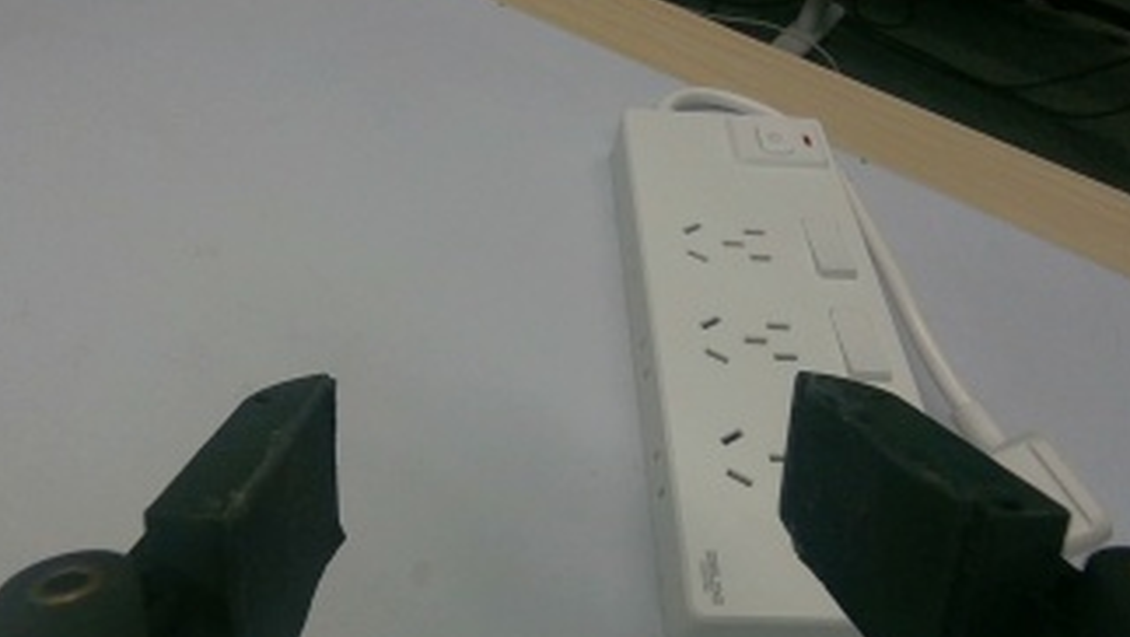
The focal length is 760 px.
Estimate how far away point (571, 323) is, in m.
0.284
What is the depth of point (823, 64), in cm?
146.1
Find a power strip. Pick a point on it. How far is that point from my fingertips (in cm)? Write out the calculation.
Where the fingertips would meet: pixel (552, 424), depth: about 11.2 cm
Power strip: pixel (757, 306), depth: about 26.0 cm
Forward = object depth - fingertip depth = 26.0 - 11.2 = 14.8 cm
Right of the fingertips: about 8.2 cm
Down from the fingertips: about -3.2 cm
Total distance = sqrt(forward^2 + right^2 + down^2) = sqrt(14.8^2 + 8.2^2 + (-3.2)^2) = 17.2 cm
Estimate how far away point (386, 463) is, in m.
0.246
